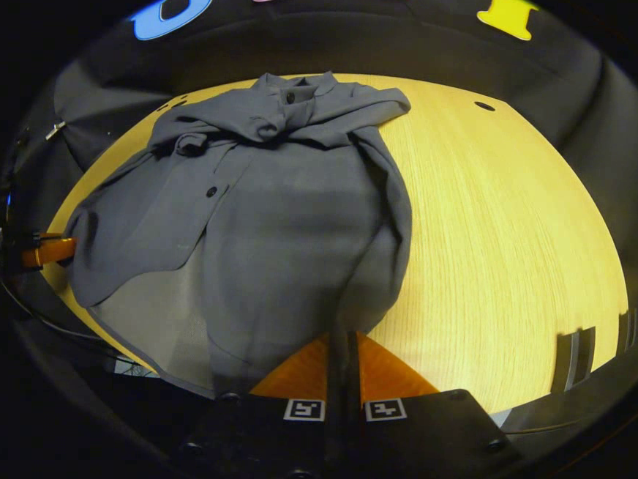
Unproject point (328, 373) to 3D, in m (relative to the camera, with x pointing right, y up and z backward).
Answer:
(0.003, -0.074, -0.098)

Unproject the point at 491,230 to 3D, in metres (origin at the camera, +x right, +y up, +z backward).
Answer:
(0.166, 0.010, -0.183)

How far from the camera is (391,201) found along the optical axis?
0.639 feet

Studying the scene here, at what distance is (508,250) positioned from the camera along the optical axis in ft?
0.55

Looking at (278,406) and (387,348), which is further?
(387,348)

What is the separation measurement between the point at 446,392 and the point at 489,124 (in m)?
0.51

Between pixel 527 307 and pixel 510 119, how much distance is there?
0.54 m

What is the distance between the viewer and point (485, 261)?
0.17m

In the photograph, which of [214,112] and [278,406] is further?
[214,112]

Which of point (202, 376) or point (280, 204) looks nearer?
point (202, 376)

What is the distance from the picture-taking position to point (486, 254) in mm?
170

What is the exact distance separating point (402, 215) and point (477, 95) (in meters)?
0.62

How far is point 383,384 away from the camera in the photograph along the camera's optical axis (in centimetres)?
8.3

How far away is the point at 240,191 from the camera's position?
0.23m

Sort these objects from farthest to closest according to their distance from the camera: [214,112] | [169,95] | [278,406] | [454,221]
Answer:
[169,95]
[214,112]
[454,221]
[278,406]

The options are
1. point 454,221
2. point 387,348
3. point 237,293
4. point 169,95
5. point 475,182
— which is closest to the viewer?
point 387,348

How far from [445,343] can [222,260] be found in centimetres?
18.7

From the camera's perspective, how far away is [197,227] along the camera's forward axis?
20.3 cm

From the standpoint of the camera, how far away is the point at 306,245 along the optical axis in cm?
18.7

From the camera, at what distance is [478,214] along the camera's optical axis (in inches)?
7.73

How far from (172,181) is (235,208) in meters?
0.12

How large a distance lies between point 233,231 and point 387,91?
317 millimetres

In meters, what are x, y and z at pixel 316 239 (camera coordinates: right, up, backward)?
(-0.002, 0.000, -0.190)
